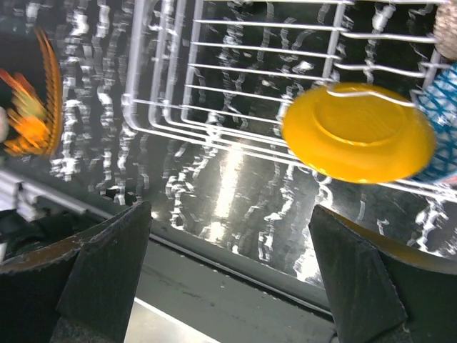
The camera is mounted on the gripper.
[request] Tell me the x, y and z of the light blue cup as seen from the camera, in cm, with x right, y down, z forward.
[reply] (21.2, -7.5, 28.4)
